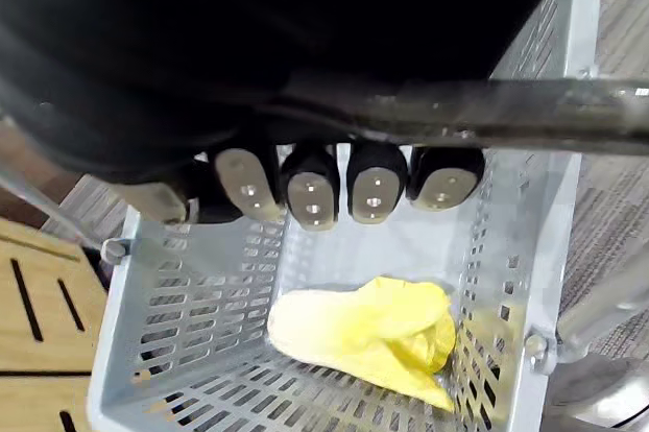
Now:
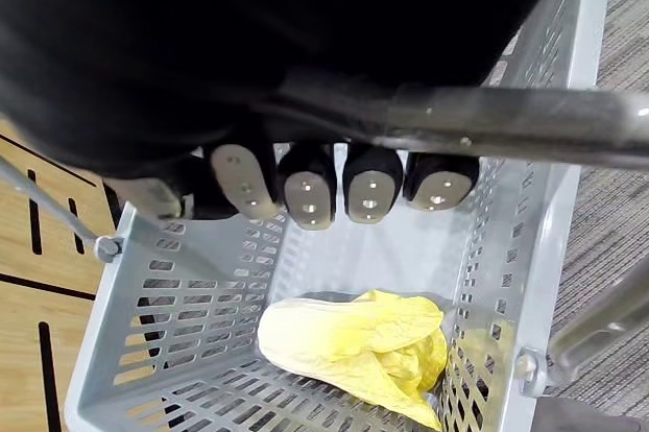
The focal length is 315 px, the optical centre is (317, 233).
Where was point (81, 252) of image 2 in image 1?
[80, 327]
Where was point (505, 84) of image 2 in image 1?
hidden
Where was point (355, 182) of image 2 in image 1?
on the gripper
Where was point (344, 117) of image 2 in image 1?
on the gripper
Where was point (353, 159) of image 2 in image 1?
on the gripper
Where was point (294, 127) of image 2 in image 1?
on the gripper
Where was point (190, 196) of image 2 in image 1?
on the gripper
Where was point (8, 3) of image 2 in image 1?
on the gripper
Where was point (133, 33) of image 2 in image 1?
on the gripper
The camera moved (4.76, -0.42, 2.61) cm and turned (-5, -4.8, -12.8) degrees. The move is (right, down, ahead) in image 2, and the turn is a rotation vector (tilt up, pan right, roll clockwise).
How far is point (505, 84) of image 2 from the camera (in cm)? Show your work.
In image 1: hidden, so can't triangulate
Estimated depth ≈ 20.3 cm
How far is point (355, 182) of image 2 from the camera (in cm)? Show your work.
In image 1: it moves with the camera, so can't triangulate
Estimated depth ≈ 8.0 cm
